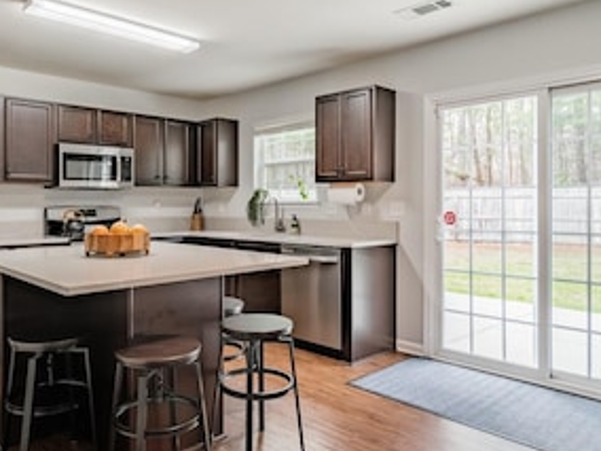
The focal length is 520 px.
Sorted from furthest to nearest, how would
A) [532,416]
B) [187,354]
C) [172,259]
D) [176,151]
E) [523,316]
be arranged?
[176,151] → [523,316] → [532,416] → [172,259] → [187,354]

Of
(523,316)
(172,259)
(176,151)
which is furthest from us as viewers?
(176,151)

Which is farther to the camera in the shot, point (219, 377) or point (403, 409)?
point (403, 409)

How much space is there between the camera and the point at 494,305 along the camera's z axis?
4062 mm

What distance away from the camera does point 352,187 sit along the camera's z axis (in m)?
4.71

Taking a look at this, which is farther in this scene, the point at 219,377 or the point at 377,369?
the point at 377,369

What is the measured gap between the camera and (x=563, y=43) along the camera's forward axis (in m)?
3.61

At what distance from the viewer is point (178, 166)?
18.9 ft

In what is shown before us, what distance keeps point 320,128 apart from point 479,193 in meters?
1.44

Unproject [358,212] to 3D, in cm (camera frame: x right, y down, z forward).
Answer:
(49, -12, 481)

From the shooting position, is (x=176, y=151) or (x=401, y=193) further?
(x=176, y=151)

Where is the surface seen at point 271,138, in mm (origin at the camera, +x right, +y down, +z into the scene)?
(-342, -949, 5639)

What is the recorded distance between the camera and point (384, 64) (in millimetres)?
4570

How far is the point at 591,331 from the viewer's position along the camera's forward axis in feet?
12.0

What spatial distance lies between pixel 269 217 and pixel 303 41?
2.06 m

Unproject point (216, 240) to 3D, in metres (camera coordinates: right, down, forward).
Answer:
(-0.88, 0.14, 5.30)

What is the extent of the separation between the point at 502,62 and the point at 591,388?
7.46 ft

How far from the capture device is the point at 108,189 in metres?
5.22

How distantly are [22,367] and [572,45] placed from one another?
150 inches

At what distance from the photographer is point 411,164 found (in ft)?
14.5

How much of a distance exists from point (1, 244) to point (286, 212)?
2.69 m

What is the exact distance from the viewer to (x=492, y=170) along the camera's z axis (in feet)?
13.2

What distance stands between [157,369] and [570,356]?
286cm
